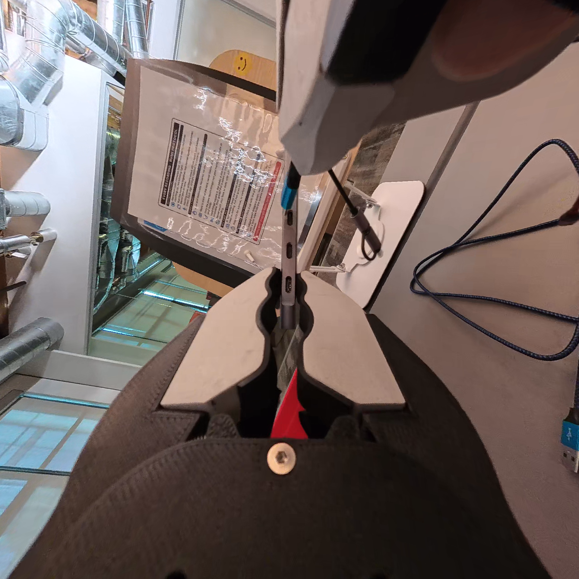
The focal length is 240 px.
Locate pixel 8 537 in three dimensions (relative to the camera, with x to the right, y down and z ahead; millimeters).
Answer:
(-2077, 1834, 1794)

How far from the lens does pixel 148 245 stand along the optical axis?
1.438 feet

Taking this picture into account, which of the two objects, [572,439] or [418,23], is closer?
[418,23]

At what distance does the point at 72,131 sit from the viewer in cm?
212.0

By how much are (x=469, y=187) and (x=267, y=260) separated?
0.274m

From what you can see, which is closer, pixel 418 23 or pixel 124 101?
pixel 418 23

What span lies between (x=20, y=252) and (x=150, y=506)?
349.7 centimetres

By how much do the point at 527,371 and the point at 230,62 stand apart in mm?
470

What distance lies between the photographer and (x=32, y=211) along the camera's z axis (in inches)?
85.16

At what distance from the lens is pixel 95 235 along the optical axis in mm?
2502

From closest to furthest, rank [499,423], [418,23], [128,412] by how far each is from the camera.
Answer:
1. [418,23]
2. [128,412]
3. [499,423]

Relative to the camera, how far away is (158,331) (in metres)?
4.410

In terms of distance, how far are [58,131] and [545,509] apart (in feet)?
10.783

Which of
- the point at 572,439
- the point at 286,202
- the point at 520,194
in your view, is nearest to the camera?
the point at 286,202

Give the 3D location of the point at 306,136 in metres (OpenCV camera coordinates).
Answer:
(0.004, -0.038, 0.061)

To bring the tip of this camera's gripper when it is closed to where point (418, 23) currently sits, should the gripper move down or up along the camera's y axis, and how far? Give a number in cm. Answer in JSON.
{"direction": "up", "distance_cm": 2.8}

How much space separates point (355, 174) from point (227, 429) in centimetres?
299.0

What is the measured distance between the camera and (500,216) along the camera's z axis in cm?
23.7

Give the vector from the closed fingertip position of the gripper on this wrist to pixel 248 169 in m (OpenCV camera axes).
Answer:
(-0.059, -0.165, 0.210)

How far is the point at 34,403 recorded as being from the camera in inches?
104.98

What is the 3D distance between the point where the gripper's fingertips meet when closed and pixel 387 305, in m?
0.267

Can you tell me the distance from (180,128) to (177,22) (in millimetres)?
4032

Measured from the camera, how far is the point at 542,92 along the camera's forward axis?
232mm

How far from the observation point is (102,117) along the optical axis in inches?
83.80

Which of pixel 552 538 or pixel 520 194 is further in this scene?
pixel 520 194

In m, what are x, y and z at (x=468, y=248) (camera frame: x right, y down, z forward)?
(0.192, -0.044, 0.262)

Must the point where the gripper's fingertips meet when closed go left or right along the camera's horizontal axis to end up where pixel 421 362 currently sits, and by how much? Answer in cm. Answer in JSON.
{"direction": "right", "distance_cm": 4.1}
